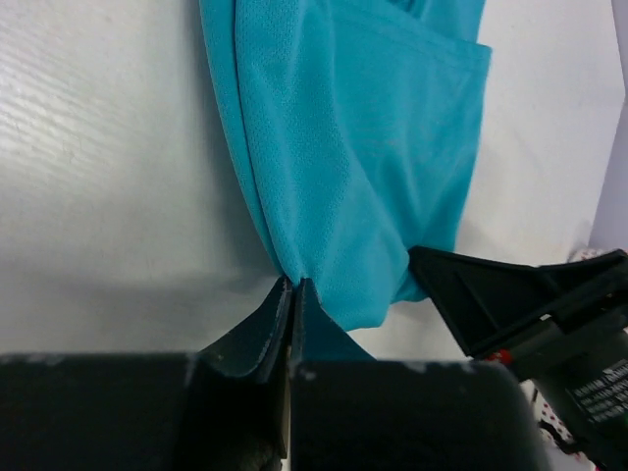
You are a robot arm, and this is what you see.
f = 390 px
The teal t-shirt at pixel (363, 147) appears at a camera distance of 211 millimetres.
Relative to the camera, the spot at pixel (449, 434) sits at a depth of 29 millimetres.
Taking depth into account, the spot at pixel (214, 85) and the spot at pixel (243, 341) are 106 millimetres apart.
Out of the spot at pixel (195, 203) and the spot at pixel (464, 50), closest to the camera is the spot at pixel (195, 203).
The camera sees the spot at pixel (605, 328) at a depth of 187 millimetres.
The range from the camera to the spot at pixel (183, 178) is 154 millimetres.
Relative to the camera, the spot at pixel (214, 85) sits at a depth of 149 millimetres.
